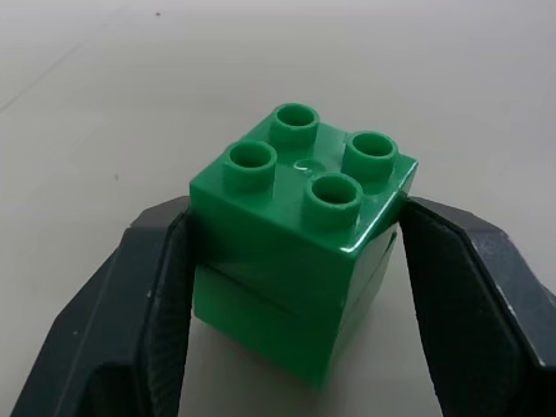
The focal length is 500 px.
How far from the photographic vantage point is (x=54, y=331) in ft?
0.209

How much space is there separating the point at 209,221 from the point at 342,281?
26 mm

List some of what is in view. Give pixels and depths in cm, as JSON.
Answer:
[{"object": "green cube", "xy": [302, 233], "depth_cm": 8.0}]

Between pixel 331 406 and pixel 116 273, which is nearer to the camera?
pixel 116 273

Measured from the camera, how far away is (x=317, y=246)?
0.260 feet

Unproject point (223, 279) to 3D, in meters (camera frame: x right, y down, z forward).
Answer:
(-0.011, 0.013, 0.097)

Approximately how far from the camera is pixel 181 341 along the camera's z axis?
3.32 inches

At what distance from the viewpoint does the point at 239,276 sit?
94 mm

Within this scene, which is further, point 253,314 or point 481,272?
point 253,314

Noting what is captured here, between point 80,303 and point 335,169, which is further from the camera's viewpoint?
point 335,169

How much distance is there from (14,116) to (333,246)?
0.418ft

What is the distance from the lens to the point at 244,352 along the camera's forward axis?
10.3 centimetres

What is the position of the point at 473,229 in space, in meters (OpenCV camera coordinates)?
(0.031, 0.003, 0.080)

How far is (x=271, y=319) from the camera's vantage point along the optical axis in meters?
0.097

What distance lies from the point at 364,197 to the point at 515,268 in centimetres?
2.8

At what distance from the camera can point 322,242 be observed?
7.9 cm

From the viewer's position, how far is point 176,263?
81mm
